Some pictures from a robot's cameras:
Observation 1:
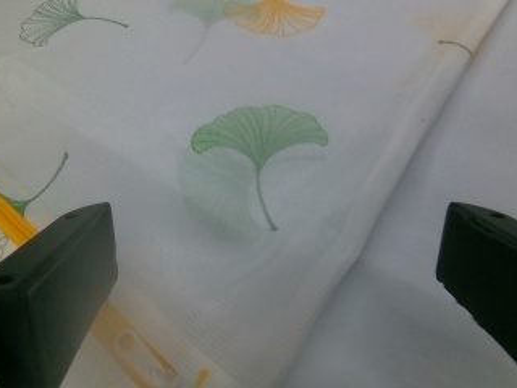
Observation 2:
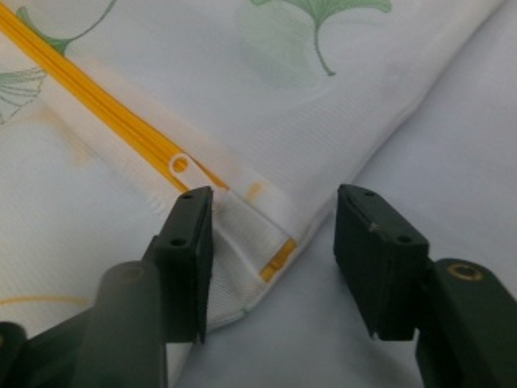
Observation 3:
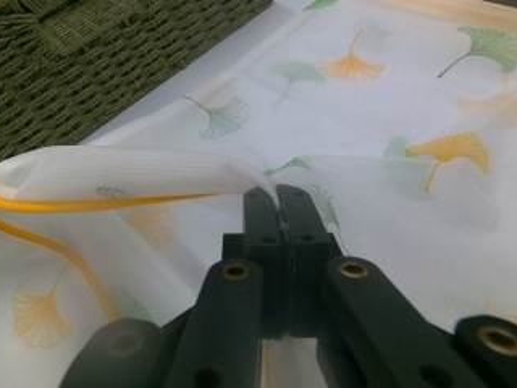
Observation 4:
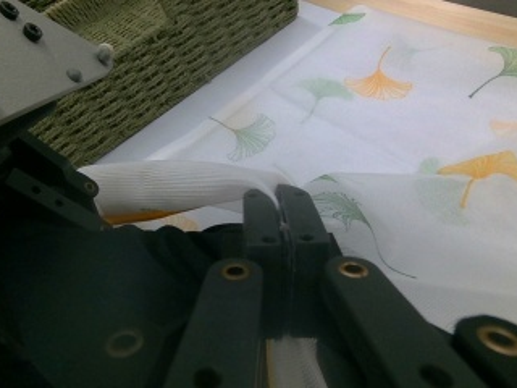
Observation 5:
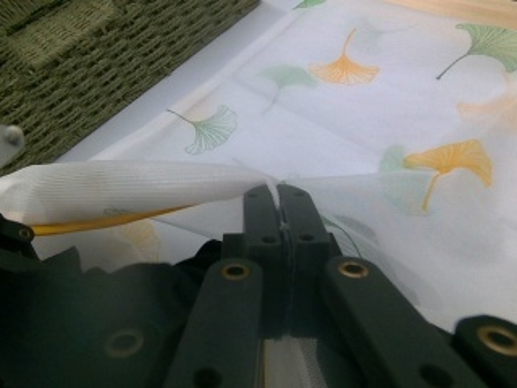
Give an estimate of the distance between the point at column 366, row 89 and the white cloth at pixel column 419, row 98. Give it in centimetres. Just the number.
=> 3.9
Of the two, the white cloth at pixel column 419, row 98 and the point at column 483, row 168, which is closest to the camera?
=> point at column 483, row 168
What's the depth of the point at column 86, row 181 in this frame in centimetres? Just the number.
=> 16.5
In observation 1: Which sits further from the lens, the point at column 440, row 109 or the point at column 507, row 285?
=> point at column 440, row 109
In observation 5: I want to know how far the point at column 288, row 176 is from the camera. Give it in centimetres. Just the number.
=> 24.1
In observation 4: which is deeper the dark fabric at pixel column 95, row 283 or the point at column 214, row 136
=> point at column 214, row 136
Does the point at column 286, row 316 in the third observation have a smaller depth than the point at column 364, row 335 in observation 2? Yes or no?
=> Yes
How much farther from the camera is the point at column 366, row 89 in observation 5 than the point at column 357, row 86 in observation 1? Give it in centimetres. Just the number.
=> 10.9
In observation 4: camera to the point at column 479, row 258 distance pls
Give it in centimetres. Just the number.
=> 21.0
